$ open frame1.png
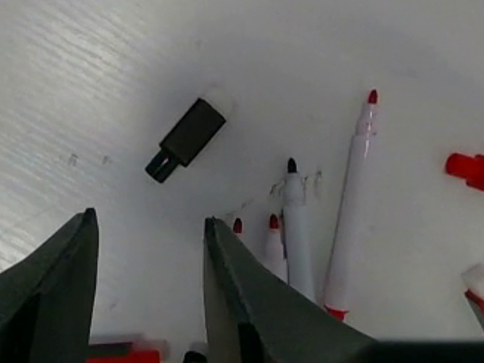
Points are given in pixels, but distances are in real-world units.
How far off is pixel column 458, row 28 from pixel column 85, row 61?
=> Looks like 0.139 m.
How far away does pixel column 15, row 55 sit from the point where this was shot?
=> Depth: 0.202 m.
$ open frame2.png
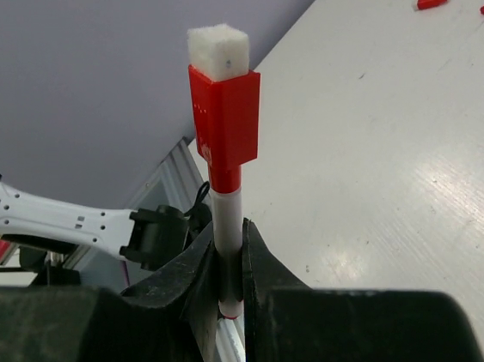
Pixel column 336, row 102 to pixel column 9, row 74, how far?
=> Around 0.518 m, point to point.
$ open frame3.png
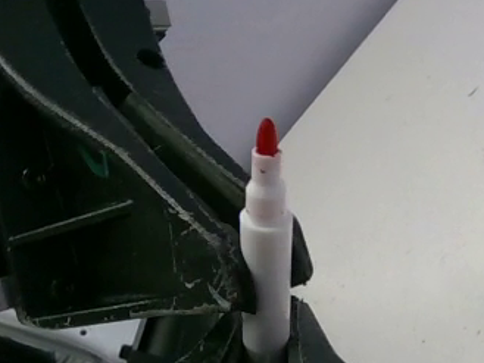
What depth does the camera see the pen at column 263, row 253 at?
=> Approximately 0.098 m.
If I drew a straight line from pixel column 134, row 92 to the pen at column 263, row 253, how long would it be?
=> I'd say 0.063 m.
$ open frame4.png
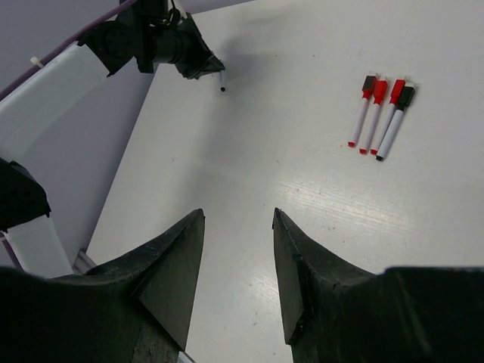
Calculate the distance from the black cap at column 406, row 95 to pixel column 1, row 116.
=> Somewhere around 0.508 m.
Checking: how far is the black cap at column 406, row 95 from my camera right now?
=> Estimated at 0.388 m.
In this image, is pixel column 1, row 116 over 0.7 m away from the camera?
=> No.
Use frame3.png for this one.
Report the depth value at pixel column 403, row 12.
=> It's 0.704 m away.
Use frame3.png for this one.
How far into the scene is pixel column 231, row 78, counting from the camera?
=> I'd say 0.752 m.
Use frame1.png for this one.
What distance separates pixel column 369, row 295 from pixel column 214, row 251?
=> About 0.133 m apart.
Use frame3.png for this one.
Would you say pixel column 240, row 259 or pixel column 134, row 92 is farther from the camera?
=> Pixel column 134, row 92, it's more distant.
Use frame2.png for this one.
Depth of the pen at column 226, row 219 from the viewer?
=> About 0.103 m.
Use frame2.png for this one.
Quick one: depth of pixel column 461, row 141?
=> Close to 0.362 m.
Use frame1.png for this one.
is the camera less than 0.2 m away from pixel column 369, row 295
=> No.
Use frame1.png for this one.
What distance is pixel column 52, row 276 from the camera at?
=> Close to 0.097 m.
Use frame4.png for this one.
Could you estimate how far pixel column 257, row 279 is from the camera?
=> It's 0.459 m away.
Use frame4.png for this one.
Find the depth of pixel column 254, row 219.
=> The camera is 0.492 m from pixel column 254, row 219.
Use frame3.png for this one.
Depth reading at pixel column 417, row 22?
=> 0.673 m from the camera.
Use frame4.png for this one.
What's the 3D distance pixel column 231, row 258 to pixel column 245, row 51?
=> My estimate is 0.418 m.
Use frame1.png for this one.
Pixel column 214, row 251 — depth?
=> The camera is 0.119 m from pixel column 214, row 251.
